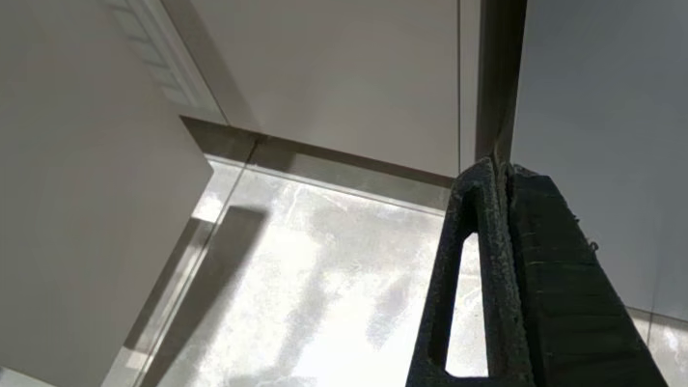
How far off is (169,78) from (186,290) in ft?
0.91

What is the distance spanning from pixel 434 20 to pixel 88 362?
19.58 inches

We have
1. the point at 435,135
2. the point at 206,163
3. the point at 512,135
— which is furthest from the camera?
the point at 206,163

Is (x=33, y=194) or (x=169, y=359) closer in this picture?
(x=33, y=194)

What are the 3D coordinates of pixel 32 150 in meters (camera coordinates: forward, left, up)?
(0.557, 0.249, 0.035)

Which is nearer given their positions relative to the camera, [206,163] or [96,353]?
[96,353]

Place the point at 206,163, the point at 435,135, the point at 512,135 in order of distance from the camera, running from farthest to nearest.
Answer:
the point at 206,163 > the point at 435,135 > the point at 512,135

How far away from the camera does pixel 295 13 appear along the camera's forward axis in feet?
2.00

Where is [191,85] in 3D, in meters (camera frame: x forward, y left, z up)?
(0.805, 0.180, 0.132)

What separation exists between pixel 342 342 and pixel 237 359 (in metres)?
0.13

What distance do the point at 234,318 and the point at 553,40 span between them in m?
0.58

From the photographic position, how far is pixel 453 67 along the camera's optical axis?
58.6 cm

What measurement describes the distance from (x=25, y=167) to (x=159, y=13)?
233 millimetres

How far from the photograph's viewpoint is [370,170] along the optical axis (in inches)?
35.86

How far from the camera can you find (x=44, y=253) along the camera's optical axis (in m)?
0.60

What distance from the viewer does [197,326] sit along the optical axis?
847 millimetres

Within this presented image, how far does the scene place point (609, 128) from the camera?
0.46 metres

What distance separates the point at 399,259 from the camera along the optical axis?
0.85 meters

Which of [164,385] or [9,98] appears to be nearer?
[9,98]

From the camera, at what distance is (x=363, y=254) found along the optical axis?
0.86 meters

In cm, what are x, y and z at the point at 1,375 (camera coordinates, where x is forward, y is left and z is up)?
(86.1, 42.5, -23.1)

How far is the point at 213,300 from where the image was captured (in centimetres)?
85.9

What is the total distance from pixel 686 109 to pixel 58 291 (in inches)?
22.37
